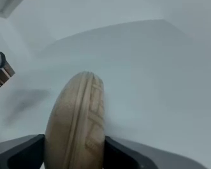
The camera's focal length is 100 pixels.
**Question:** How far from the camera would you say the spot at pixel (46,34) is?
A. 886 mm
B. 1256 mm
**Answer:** A

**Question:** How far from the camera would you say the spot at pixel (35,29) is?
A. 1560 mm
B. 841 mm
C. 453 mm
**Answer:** B

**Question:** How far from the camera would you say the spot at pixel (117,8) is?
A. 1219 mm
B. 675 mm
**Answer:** B

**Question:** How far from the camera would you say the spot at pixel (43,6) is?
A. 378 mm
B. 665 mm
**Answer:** B

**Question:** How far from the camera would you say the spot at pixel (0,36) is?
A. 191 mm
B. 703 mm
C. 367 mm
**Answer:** B

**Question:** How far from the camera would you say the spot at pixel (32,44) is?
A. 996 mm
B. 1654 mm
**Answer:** A

